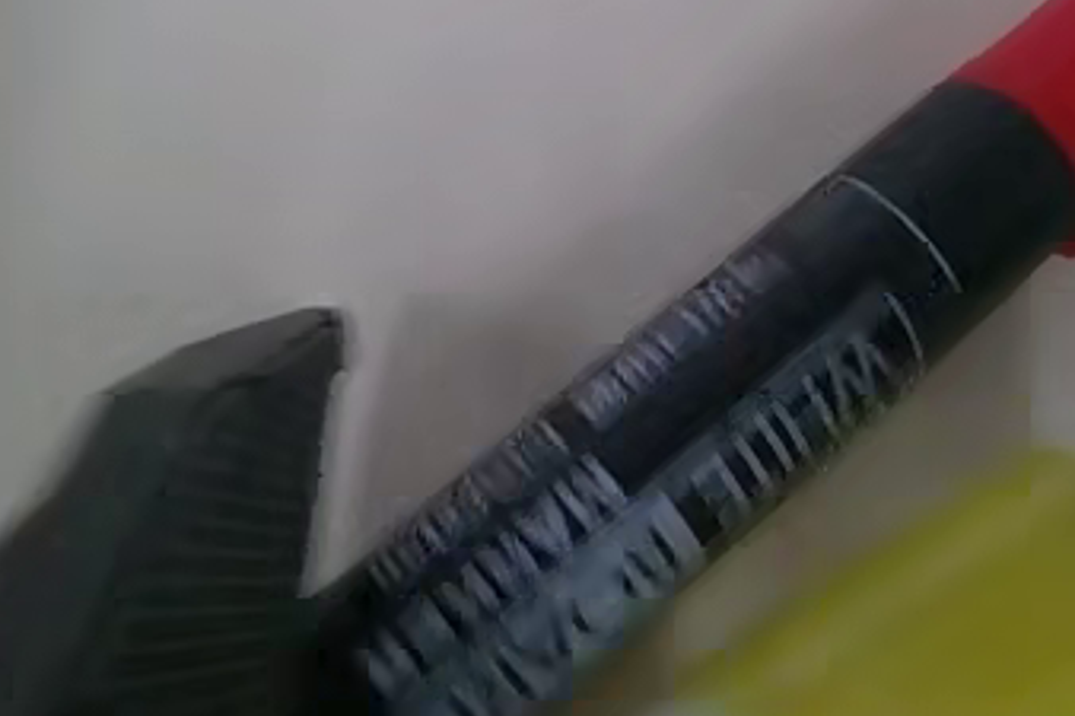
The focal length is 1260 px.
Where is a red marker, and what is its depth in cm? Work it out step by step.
Pixel: (796, 322)
Edge pixels: (635, 334), (779, 500)
Size in the image = √((779 - 635)² + (500 - 334)²) = 220 px
Real size ≈ 1.8 cm
Distance = focal length · real size / size in the image = 1260 · 1.8 / 220 = 10.3 cm
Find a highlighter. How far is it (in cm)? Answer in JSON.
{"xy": [977, 708], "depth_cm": 10.2}
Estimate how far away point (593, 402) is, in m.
0.101
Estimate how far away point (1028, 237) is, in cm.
10.8
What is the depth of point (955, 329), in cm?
10.6
